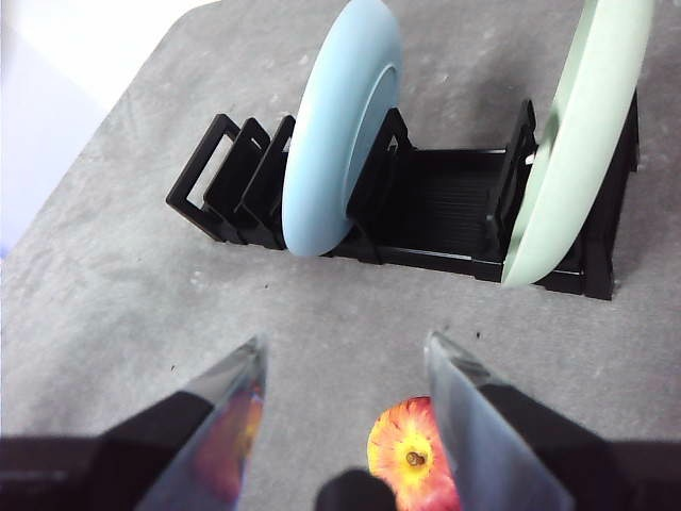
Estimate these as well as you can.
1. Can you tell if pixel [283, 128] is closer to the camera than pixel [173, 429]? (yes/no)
No.
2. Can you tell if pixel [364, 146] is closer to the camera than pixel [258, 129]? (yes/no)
Yes.
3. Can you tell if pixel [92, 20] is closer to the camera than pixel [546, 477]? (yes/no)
No.
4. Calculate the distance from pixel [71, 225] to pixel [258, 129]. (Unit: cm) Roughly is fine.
About 39 cm.
